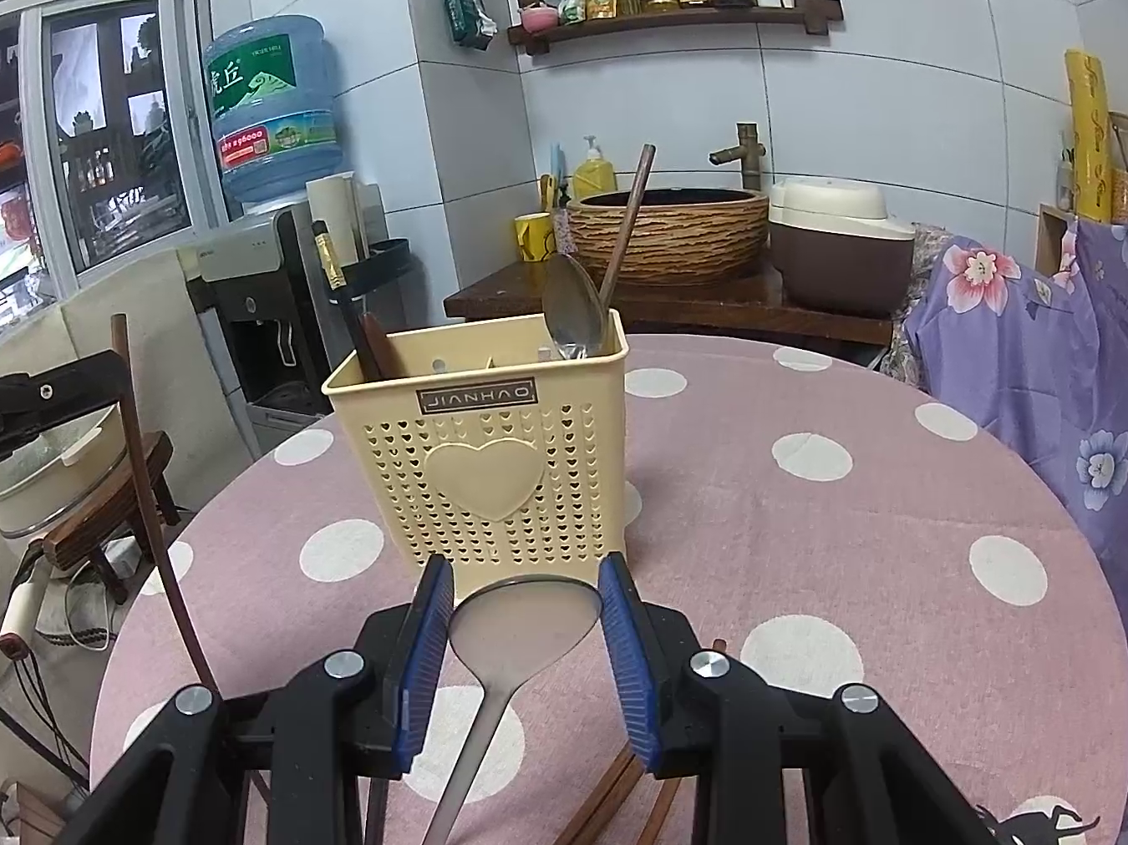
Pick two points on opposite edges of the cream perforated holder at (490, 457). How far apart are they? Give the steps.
Physical span ≈ 12.9 cm
Opposite edges: (362, 469), (623, 442)
Apparent span = √((623 - 362)² + (469 - 442)²) = 262 px
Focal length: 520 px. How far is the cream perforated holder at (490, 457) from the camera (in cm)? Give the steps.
Depth = focal length × physical span / apparent span = 520 × 12.9 / 262 = 25.6 cm
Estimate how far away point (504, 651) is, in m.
0.119
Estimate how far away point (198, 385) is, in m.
0.978
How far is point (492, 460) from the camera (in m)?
0.239
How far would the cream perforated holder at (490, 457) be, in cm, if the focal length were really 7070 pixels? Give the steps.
Depth = focal length × physical span / apparent span = 7070 × 12.9 / 262 = 348.1 cm
